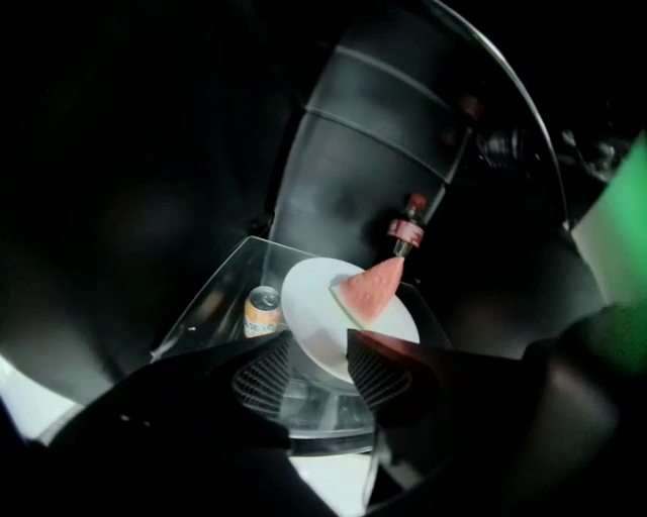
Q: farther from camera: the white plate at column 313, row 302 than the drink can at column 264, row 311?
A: no
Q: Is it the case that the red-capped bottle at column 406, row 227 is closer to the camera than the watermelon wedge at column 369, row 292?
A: no
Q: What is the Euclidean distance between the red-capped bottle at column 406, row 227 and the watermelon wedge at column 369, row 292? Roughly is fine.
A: That's roughly 16 centimetres.
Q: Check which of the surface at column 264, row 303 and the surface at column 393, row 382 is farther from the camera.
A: The surface at column 264, row 303 lies farther out.
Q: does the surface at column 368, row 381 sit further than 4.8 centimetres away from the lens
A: yes
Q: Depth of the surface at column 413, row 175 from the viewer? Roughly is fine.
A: Estimated at 23 centimetres.
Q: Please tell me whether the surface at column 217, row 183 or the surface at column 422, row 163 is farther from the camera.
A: Probably the surface at column 422, row 163.
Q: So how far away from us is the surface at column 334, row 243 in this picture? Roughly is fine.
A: Roughly 29 centimetres.
